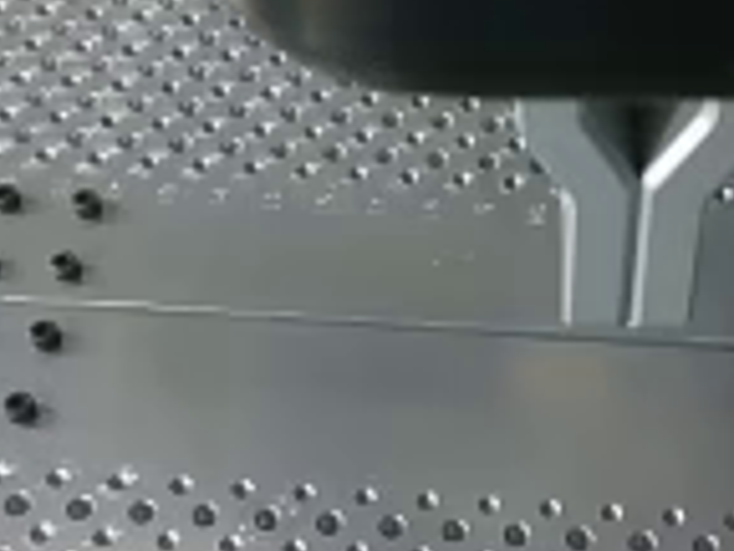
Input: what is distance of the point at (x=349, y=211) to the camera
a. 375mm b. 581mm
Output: b
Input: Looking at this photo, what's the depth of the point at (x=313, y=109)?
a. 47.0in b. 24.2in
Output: b
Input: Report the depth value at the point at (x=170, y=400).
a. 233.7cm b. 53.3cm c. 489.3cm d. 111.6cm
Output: b
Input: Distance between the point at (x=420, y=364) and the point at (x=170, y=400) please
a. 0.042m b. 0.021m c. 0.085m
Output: c
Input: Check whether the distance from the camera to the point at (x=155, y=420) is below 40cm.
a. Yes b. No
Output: b
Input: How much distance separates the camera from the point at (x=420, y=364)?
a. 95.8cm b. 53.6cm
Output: b
